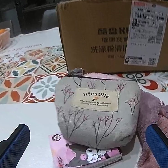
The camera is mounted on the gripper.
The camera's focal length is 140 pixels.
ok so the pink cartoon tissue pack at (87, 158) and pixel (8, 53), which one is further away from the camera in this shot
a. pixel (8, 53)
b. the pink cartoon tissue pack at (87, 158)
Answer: a
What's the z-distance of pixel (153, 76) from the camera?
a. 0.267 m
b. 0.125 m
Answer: a
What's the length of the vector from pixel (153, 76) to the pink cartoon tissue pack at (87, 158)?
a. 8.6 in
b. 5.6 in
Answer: a
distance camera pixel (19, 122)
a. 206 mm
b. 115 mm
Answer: a
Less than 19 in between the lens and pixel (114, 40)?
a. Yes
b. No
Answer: a
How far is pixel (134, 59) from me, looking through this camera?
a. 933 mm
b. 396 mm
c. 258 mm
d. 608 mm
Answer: c
